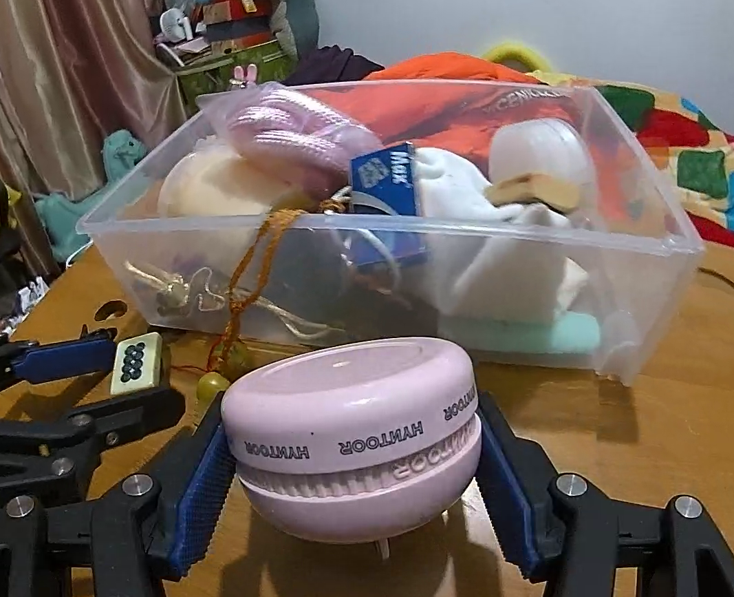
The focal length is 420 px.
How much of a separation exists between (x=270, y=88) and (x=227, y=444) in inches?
5.87

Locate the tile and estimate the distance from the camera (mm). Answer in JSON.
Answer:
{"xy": [139, 366], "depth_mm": 176}

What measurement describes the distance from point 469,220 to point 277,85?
0.11 m

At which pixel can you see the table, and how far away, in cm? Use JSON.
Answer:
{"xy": [702, 423], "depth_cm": 14.2}

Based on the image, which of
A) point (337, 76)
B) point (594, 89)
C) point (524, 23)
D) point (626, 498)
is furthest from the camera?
point (524, 23)

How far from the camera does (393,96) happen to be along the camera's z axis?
0.24 meters

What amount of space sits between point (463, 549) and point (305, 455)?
8.9cm

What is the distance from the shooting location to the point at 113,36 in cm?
134.7

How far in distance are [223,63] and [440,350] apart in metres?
1.80

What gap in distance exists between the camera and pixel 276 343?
0.20 meters

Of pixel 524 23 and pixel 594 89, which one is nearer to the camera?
pixel 594 89

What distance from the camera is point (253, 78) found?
1084 mm

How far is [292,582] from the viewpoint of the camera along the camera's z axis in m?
0.12

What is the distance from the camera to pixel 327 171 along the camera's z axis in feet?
0.57

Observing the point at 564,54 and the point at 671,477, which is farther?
the point at 564,54

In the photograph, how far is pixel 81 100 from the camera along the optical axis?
4.613ft

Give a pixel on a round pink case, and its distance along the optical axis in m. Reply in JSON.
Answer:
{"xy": [359, 423], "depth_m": 0.074}

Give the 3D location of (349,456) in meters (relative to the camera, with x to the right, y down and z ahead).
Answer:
(-0.003, 0.029, 0.074)

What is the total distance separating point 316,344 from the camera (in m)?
0.20

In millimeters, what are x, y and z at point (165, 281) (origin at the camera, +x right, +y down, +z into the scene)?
(-94, -8, 182)
